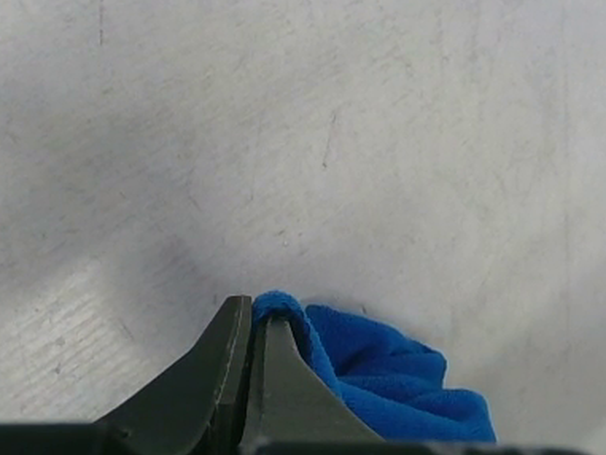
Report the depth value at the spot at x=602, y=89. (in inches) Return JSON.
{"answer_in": 13.2}

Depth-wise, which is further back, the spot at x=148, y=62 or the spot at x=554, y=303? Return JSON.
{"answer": "spot at x=554, y=303"}

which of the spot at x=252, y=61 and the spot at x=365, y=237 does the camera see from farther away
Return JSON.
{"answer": "spot at x=365, y=237"}

